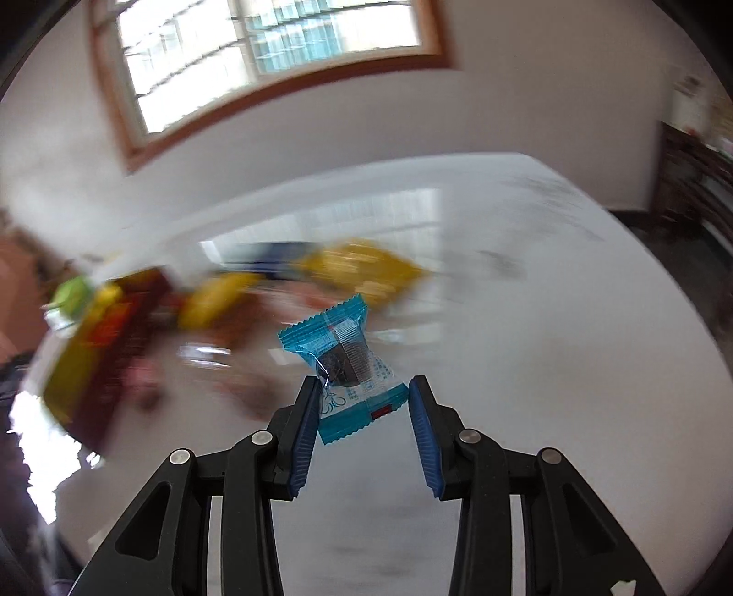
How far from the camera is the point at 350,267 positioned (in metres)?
0.23

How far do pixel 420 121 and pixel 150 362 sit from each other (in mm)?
1119

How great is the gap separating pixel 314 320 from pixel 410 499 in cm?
10.1

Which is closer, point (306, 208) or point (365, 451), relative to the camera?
point (365, 451)

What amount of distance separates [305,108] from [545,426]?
3.752 ft

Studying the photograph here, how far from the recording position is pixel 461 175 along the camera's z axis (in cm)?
39.0

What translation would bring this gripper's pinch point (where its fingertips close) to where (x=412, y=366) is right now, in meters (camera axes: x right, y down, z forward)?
(0.029, -0.002, 0.045)

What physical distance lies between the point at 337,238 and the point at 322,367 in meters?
0.22

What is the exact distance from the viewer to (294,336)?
0.12 m

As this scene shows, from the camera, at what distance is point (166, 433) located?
0.17 metres

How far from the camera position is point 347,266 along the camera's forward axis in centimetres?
22.6

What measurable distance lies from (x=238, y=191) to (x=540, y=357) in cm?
124.4

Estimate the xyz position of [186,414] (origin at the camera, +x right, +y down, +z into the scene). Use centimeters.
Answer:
(-13.8, 7.9, 17.6)

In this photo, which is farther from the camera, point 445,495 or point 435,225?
point 435,225

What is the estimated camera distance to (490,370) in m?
0.16

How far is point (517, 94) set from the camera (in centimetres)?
76.7

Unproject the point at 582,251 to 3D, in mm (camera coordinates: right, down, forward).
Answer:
(219, -61, 217)

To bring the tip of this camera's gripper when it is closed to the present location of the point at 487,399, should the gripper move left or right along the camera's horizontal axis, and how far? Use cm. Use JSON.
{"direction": "right", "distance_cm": 7.0}

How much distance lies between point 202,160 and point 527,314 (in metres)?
1.28

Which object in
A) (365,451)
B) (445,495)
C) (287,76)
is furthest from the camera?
(287,76)

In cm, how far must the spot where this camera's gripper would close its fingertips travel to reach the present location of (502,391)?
8.3

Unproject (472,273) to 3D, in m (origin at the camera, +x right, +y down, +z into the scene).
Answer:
(0.090, -0.032, 0.225)

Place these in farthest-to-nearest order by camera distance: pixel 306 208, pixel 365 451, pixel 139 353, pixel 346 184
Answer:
pixel 346 184 > pixel 306 208 > pixel 139 353 > pixel 365 451

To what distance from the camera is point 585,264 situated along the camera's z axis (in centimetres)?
20.5

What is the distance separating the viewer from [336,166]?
1.02 m

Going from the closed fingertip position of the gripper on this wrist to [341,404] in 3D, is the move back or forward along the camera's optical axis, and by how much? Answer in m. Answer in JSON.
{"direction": "back", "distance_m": 0.024}

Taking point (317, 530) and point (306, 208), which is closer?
point (317, 530)
